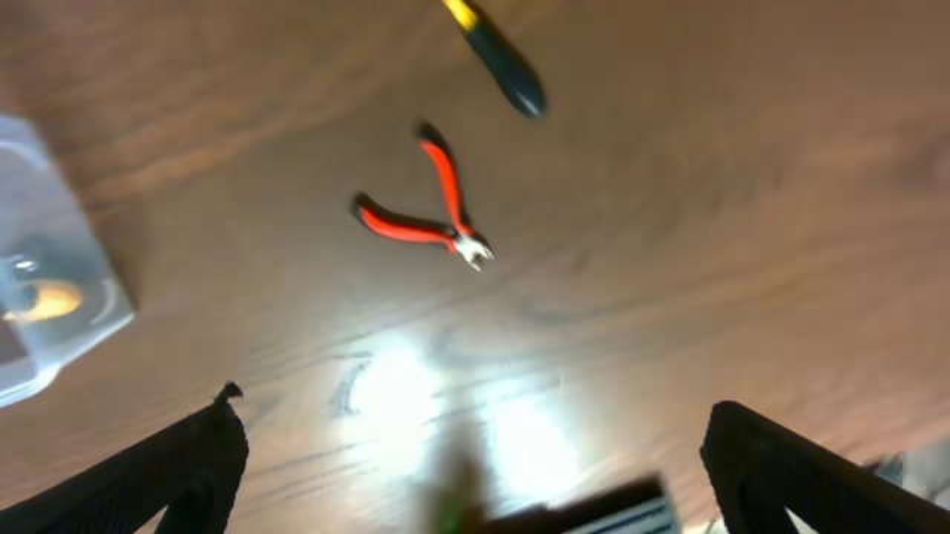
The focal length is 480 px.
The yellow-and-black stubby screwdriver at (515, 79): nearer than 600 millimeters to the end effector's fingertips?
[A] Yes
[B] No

[A] Yes

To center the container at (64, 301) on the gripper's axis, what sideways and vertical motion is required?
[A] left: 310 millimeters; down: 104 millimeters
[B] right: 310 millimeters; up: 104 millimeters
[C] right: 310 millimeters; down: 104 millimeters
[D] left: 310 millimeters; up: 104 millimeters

[A] left: 310 millimeters; down: 104 millimeters

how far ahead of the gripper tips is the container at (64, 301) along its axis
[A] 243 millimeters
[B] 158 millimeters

[A] 243 millimeters

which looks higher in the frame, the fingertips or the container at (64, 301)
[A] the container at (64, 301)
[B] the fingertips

[A] the container at (64, 301)

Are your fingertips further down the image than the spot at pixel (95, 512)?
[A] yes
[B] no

[B] no

